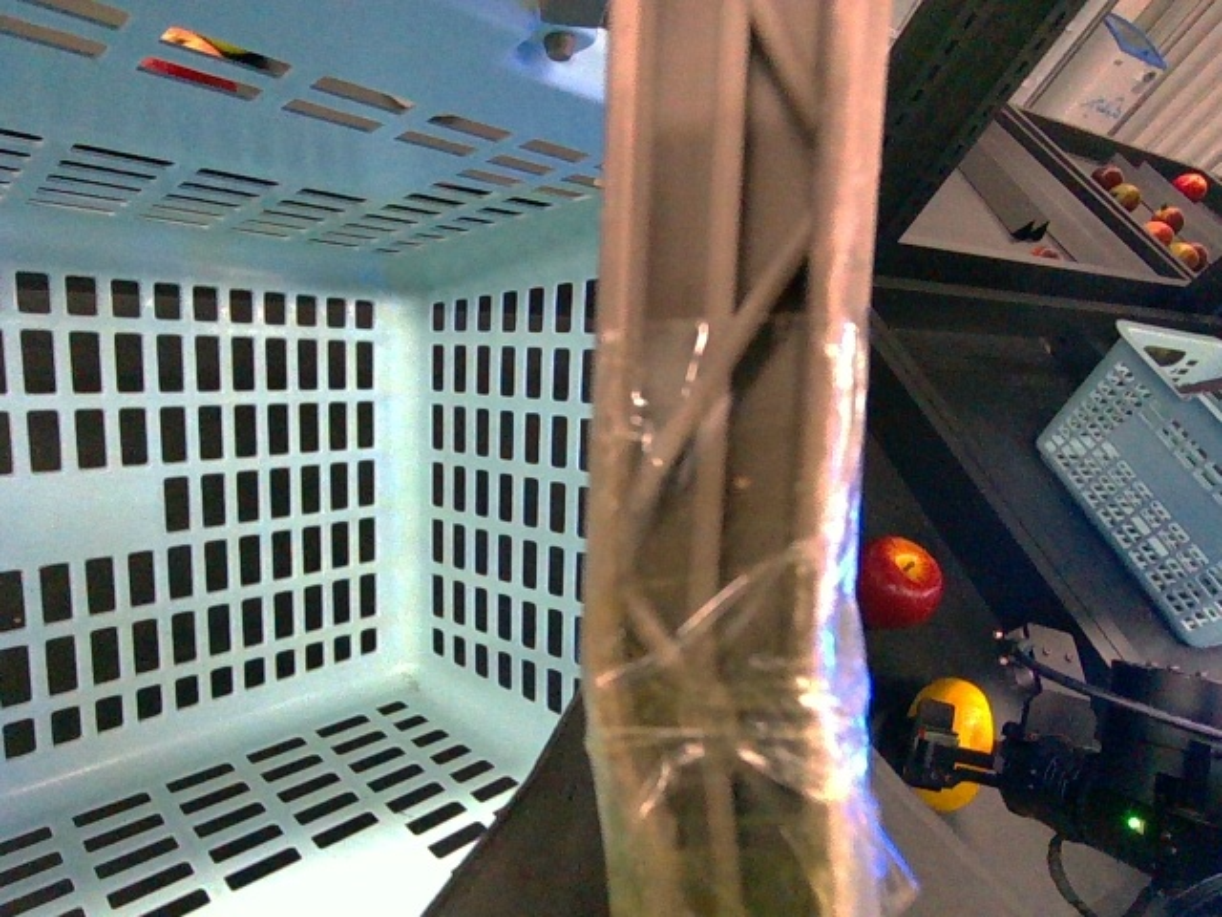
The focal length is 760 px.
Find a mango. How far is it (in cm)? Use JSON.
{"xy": [967, 734], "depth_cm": 58.9}
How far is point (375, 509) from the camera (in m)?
0.368
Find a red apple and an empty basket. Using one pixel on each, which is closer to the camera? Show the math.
Red apple: at (900, 579), depth ≈ 68.6 cm
Empty basket: at (230, 478), depth ≈ 31.7 cm
Comparison: 31.7 < 68.6
Closer to the camera: empty basket
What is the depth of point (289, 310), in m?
0.319
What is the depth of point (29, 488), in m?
0.268
